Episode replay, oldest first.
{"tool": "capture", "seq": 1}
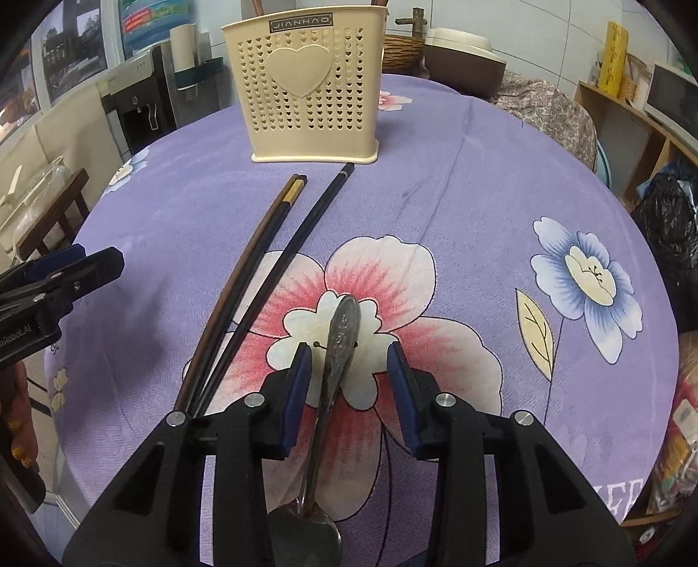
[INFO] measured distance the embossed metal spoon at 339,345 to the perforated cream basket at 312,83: 21 centimeters
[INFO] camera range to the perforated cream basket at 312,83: 18 centimeters
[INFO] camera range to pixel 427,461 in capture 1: 10 centimeters
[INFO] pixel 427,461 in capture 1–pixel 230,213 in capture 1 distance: 21 centimeters
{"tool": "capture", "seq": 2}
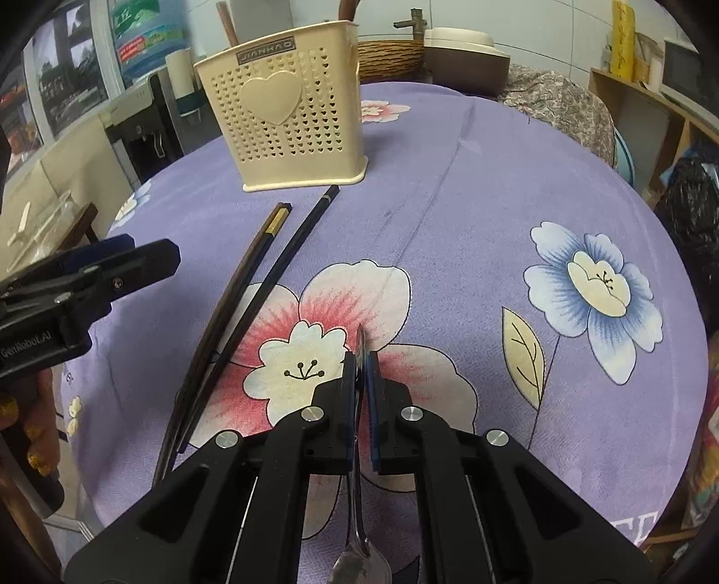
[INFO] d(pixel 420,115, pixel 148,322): 45 centimeters
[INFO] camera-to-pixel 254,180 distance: 26 centimeters
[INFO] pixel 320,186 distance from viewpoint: 25 centimeters
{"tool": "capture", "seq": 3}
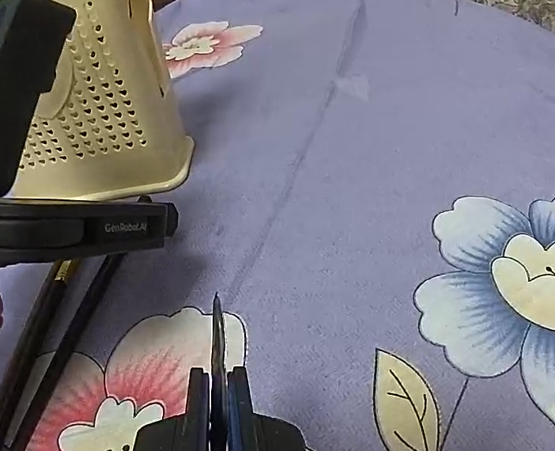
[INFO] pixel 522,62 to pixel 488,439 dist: 34 centimeters
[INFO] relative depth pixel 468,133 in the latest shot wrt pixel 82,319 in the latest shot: 7 centimeters
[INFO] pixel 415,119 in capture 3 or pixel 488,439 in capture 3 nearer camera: pixel 488,439 in capture 3
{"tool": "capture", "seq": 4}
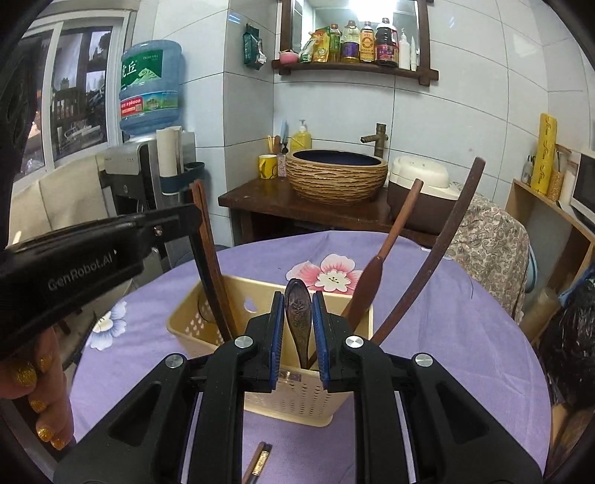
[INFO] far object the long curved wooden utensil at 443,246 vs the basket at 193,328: the basket
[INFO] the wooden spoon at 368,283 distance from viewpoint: 15 centimeters
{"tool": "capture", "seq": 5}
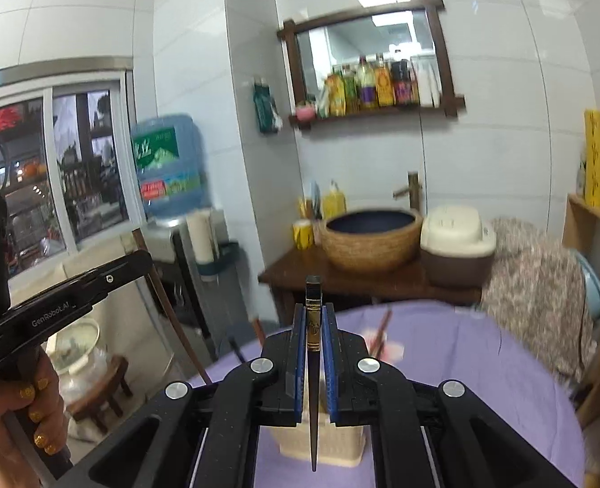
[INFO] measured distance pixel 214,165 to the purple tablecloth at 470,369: 107 centimeters
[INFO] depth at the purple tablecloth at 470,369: 43 centimeters
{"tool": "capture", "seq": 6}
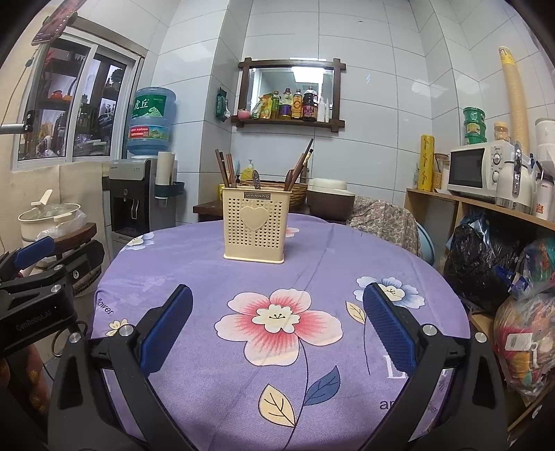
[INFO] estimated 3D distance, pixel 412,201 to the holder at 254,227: 131 centimeters
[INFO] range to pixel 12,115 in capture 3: 15 centimeters
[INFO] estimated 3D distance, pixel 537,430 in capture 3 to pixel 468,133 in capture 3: 21 centimeters
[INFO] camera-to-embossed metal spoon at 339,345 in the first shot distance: 13 centimeters
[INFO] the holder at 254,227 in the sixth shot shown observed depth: 44 centimeters
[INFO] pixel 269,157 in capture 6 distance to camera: 142 centimeters
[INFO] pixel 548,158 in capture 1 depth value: 28 centimeters
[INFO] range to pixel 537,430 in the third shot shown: 16 centimeters
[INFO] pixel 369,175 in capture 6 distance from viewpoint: 133 centimeters
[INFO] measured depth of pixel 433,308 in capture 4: 34 centimeters
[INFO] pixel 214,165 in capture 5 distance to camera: 103 centimeters
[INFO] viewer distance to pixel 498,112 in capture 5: 80 centimeters
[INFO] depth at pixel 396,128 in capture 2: 34 centimeters
